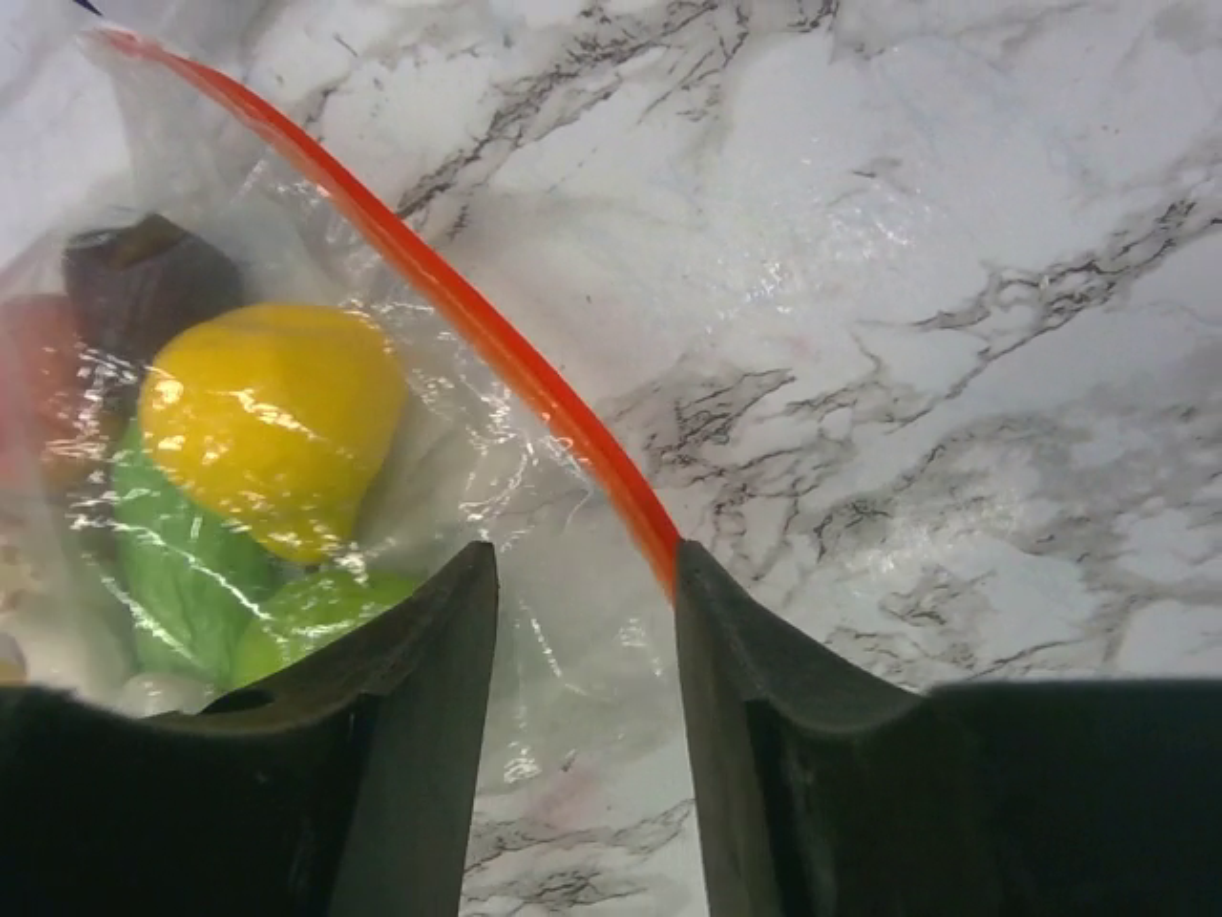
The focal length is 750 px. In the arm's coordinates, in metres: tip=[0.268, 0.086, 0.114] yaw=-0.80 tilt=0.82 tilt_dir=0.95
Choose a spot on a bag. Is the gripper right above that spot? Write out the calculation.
Bag: at (270, 411)
Where the gripper would land: (654, 500)
Offset right in the image ≈ -0.092 m
Offset up in the image ≈ 0.030 m
Image right, in the arm's axes = (cos(yaw), sin(yaw)) = (cos(-0.80), sin(-0.80)) = (0.697, -0.717)
Image up, in the arm's axes = (-sin(yaw), cos(yaw)) = (0.717, 0.697)
Move = offset right · image right + offset up · image up = -0.092 · (0.697, -0.717) + 0.030 · (0.717, 0.697) = (-0.043, 0.087) m
Target = tip + move = (0.268, 0.086) + (-0.043, 0.087) = (0.225, 0.173) m
Length of the move = √((-0.043)² + 0.087²) = 0.097 m
Lined up (within 0.02 m)? 0.097 ≥ 0.02, so no
